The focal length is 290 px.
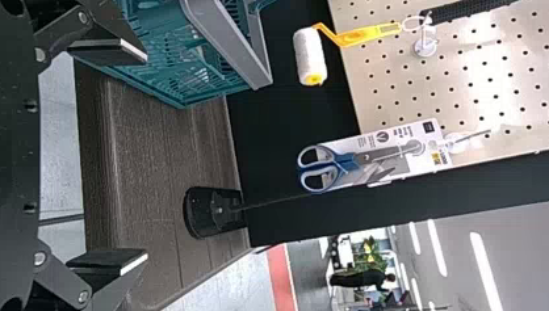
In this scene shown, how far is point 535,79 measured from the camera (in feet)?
1.417

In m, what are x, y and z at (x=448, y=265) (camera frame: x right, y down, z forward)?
(1.881, 1.195, 3.034)

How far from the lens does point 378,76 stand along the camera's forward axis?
492 millimetres

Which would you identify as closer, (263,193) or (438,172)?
(438,172)

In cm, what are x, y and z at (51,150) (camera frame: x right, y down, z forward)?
(-82.0, -2.0, 105.4)

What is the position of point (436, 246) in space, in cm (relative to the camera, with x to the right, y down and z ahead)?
(178.2, 99.7, 308.9)

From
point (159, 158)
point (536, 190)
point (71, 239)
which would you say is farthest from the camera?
point (71, 239)

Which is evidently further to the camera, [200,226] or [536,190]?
[536,190]

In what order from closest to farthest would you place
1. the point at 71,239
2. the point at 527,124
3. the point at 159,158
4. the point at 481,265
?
the point at 159,158, the point at 527,124, the point at 71,239, the point at 481,265

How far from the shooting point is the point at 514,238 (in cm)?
286.2

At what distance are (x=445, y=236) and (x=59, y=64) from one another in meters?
3.572

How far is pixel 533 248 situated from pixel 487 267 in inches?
17.90

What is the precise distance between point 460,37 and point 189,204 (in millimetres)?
511

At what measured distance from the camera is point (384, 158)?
40.2 cm

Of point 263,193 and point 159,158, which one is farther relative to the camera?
point 263,193

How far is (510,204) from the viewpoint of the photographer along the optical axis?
1.578ft

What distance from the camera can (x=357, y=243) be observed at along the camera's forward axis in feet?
11.152

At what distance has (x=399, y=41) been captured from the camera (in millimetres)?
489

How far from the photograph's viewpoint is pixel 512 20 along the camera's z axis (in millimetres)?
451

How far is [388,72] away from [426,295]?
11.234 ft

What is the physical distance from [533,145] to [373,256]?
10.626ft

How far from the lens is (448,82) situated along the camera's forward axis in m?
0.463

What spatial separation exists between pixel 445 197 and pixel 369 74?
26.2 cm
